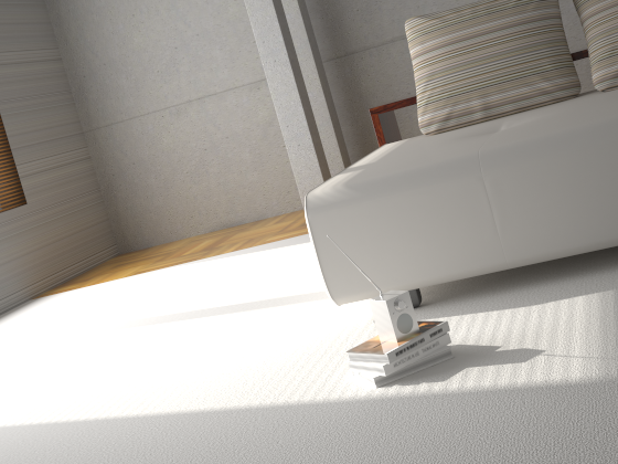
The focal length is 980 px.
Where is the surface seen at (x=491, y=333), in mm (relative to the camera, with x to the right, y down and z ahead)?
(574, 314, 3104)

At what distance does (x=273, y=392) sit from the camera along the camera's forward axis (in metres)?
3.16

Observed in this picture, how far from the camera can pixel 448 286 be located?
3.87 metres

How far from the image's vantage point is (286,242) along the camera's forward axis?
633 cm

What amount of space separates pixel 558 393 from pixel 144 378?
6.16 feet

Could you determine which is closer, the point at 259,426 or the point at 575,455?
the point at 575,455

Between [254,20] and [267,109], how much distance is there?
1.21 m

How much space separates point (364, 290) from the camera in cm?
364

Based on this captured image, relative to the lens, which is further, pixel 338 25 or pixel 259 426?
pixel 338 25

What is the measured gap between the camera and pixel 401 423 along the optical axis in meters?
2.56

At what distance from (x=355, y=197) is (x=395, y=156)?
0.67m

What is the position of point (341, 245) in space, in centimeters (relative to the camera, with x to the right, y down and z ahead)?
(12, 5, 362)

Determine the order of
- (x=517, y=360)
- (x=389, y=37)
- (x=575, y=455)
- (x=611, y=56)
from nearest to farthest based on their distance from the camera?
(x=575, y=455), (x=517, y=360), (x=611, y=56), (x=389, y=37)

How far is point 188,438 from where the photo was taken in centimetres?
296

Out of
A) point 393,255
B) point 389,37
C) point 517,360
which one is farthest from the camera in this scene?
point 389,37

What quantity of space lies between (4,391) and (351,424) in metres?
2.20

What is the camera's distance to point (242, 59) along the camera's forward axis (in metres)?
7.76

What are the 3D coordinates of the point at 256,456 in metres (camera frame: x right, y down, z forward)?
(-0.14, 0.59, 2.64)

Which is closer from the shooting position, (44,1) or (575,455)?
(575,455)

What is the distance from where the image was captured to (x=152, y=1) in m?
7.87

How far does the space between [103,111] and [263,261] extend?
3.02 metres

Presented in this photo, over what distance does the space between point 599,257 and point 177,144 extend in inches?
197

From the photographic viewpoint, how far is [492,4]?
4757 mm
